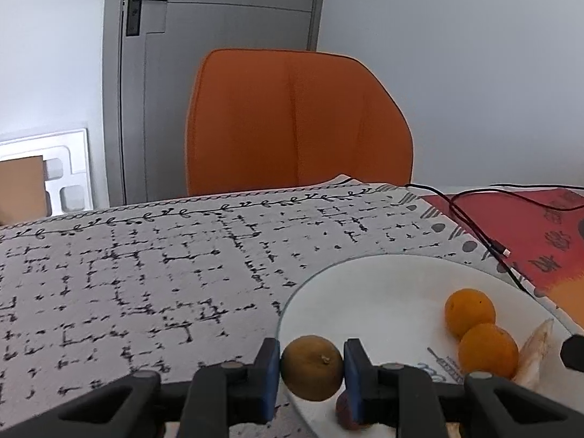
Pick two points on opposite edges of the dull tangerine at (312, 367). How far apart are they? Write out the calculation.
True span ≈ 2.2 cm
Endpoints: (312, 335), (312, 401)
Span in pixels = 401 - 335 = 66 px
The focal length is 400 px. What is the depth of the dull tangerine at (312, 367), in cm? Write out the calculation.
Depth = focal length × true span / span in pixels = 400 × 2.2 / 66 = 13.3 cm
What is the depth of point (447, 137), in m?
1.067
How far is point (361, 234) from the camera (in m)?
0.398
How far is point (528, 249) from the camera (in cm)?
44.8
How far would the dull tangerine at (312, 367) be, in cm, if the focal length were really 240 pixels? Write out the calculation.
Depth = focal length × true span / span in pixels = 240 × 2.2 / 66 = 8.0 cm
